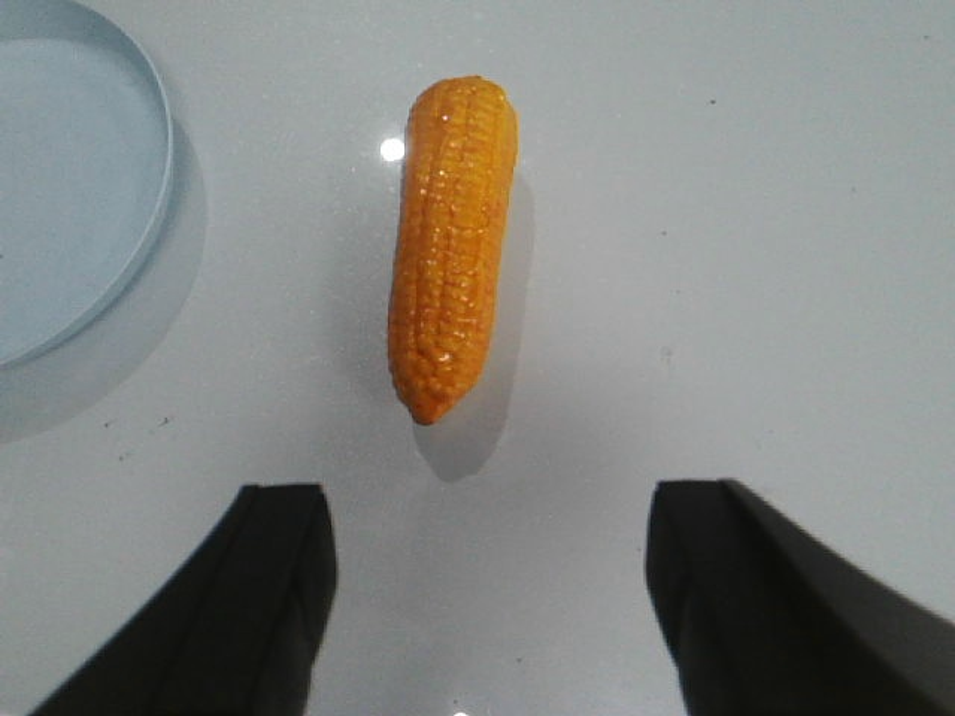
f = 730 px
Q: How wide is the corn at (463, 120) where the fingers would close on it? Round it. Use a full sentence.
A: The span of the corn at (463, 120) from edge to edge is 4 centimeters.
